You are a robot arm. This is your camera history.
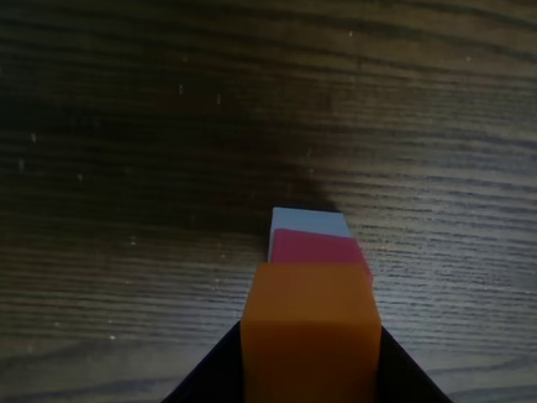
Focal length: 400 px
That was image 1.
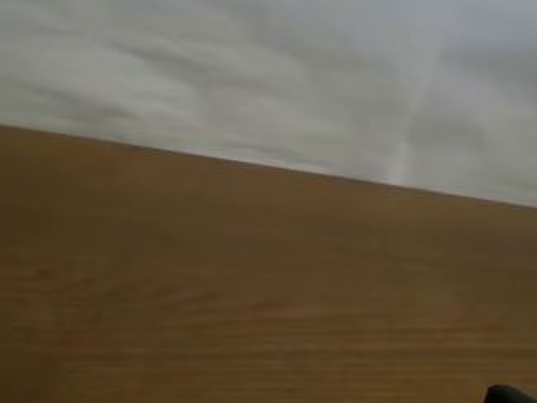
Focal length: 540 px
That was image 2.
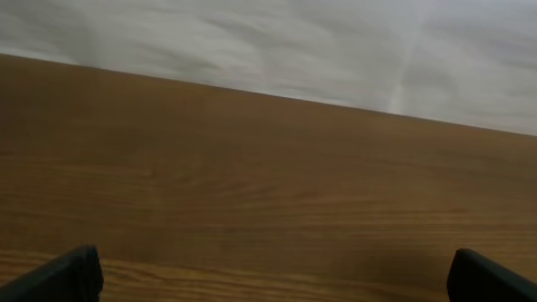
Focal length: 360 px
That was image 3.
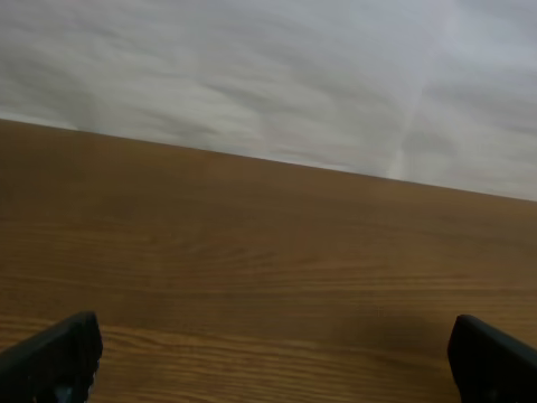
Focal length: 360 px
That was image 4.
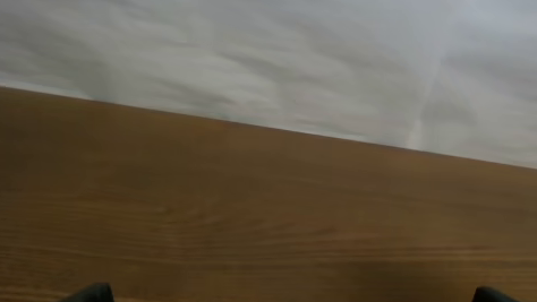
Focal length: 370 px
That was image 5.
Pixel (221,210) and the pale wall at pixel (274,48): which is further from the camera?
the pale wall at pixel (274,48)
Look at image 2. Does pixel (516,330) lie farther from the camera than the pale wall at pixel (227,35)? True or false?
false
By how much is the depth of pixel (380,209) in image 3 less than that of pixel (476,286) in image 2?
10 centimetres
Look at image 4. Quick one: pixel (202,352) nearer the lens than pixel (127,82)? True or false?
true
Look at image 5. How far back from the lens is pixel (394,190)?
51 centimetres
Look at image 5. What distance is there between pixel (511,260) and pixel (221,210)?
34 centimetres
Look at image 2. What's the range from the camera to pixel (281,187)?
61 centimetres
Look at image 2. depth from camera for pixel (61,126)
61 centimetres
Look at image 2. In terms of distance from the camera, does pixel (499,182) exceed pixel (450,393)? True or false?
true
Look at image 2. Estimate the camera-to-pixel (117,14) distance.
56 centimetres
